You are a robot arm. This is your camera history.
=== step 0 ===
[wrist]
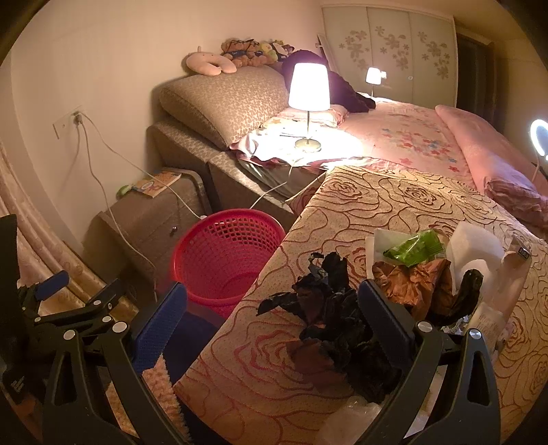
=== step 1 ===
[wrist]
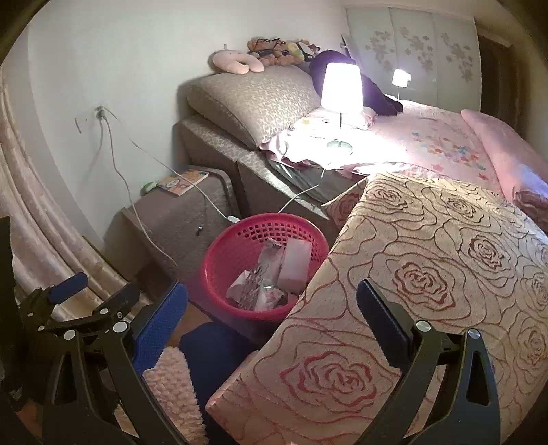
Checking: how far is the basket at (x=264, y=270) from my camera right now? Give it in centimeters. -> about 34 cm
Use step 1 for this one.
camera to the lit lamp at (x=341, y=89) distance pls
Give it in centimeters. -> about 61 cm
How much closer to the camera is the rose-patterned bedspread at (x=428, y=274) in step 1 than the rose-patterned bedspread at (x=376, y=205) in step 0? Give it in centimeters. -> 10 cm
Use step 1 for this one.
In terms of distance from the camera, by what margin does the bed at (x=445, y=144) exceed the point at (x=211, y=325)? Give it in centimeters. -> about 44 cm
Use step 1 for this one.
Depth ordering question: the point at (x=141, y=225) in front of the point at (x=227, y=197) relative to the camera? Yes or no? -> yes
